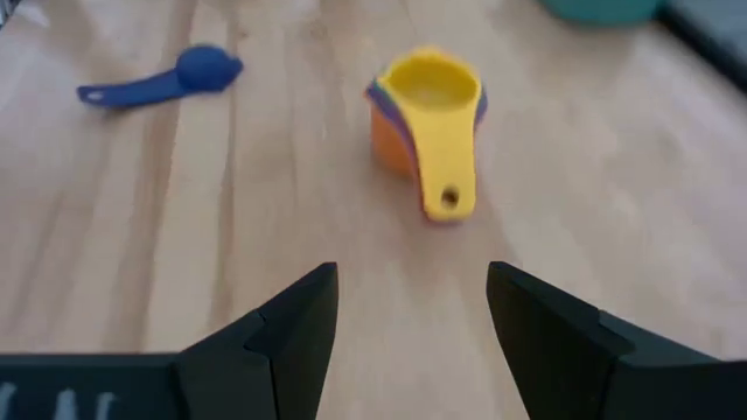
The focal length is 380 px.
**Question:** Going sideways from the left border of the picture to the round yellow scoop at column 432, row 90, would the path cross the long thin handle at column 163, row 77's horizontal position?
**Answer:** yes

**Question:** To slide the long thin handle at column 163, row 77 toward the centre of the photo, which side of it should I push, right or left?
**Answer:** left

